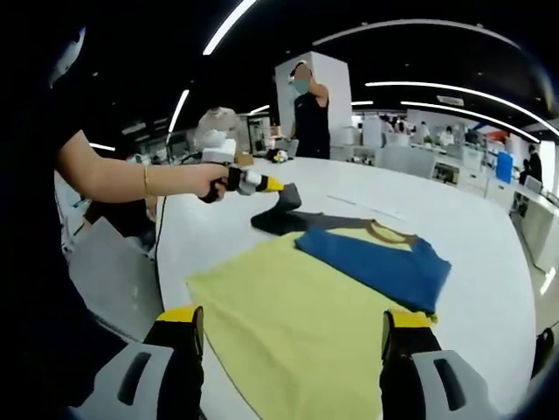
Prompt: What is the direct line distance between the spot at (182, 203) and the spot at (421, 184) in inches?
Response: 45.2

Prompt: What is the direct line distance between the spot at (438, 276) and the spot at (147, 304) in inches?
Response: 21.3

Prompt: What is the direct line distance between the spot at (339, 156) and the spot at (336, 94) in inches?
Response: 49.0

Prompt: I want the one farther from the camera, the spot at (348, 139) or the spot at (339, 156).
Response: spot at (339, 156)

Prompt: Distance of the spot at (182, 203) from the lens in inches?
Response: 30.3

Prompt: Checking: how far is the spot at (147, 304) from my camera right now in inches?
Response: 9.9

